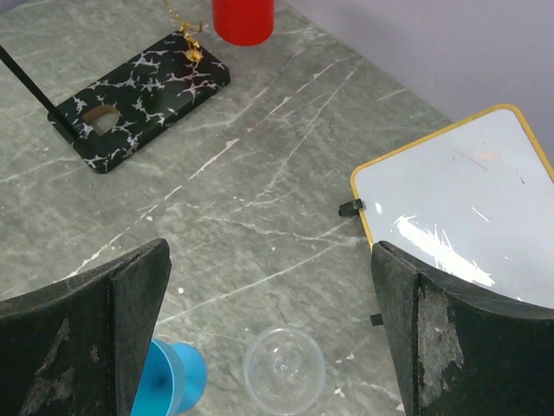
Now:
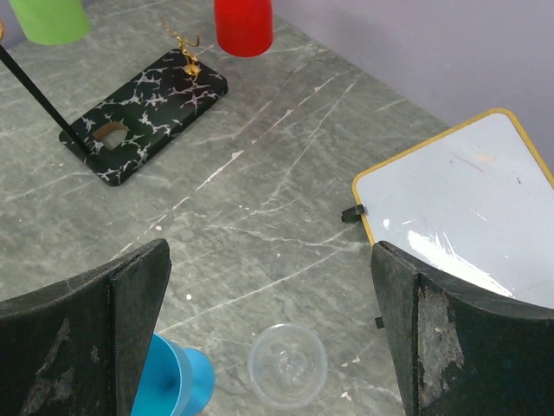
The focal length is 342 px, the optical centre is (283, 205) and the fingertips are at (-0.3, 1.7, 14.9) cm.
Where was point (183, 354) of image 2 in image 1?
[173, 351]
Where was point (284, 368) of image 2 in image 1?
[278, 368]
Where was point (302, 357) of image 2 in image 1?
[296, 355]
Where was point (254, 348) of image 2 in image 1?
[251, 350]
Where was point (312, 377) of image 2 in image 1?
[308, 377]
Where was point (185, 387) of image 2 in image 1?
[178, 387]
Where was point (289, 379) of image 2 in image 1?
[283, 378]
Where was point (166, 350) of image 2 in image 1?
[157, 348]
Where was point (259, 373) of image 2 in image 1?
[253, 372]
